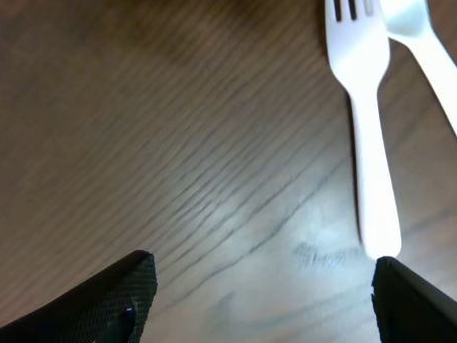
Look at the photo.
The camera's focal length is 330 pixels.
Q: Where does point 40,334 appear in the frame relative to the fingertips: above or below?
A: below
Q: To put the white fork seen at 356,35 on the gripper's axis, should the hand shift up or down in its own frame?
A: up
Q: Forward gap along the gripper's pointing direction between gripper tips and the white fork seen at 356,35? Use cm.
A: around 9.0cm
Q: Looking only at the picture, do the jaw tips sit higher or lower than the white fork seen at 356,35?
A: lower
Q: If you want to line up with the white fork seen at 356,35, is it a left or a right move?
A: right
